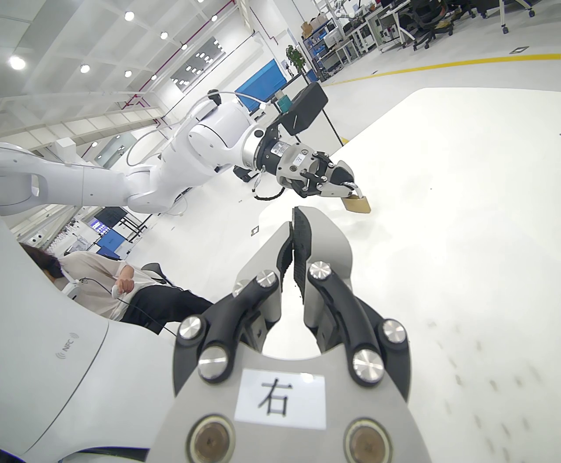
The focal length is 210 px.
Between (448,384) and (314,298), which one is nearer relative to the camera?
(314,298)

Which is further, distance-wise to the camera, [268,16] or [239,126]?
[268,16]

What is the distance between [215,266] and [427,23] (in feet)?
14.52

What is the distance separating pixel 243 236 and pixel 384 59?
4.13 meters

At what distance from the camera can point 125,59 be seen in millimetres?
4236

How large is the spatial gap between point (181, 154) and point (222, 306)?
1.191 ft

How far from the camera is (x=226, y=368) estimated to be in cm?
5.7

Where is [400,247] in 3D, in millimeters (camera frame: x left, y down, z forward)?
(-157, 31, 279)

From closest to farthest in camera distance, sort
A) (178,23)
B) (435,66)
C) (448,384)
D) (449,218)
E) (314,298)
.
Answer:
(314,298)
(448,384)
(449,218)
(435,66)
(178,23)

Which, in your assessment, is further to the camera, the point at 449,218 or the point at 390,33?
the point at 390,33

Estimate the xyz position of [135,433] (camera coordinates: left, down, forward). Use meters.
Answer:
(0.214, 0.306, 0.275)

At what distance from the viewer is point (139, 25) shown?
3.65 m

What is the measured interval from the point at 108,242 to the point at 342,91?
238.60 inches

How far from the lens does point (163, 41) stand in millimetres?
4619

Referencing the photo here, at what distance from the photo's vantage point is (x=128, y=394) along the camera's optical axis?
0.950 ft

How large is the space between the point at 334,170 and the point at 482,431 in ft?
1.01

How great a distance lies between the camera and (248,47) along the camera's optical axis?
519.0 centimetres

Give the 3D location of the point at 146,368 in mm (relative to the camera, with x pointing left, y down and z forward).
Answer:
(223, 237, 329)

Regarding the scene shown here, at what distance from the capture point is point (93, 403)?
0.26 m

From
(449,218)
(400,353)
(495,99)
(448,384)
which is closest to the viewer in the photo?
(400,353)

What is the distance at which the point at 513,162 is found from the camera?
24.8 cm

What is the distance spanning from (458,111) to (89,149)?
23.401ft

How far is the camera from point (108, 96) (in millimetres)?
4626
